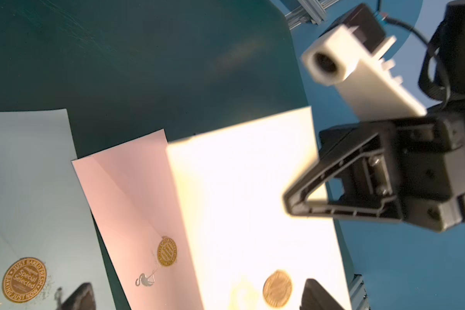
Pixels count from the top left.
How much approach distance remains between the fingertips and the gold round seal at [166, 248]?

About 122 mm along the axis.

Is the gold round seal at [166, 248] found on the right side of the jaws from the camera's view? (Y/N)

N

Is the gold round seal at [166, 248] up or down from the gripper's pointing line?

You'd move down.

